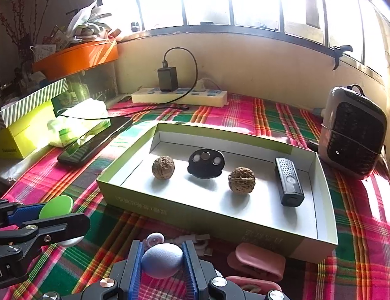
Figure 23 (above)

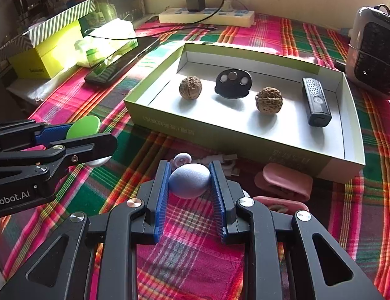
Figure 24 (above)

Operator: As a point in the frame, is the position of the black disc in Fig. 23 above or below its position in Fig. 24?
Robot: Below.
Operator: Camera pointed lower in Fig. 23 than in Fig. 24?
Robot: No.
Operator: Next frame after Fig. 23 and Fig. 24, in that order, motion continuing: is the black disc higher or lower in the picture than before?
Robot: Higher.
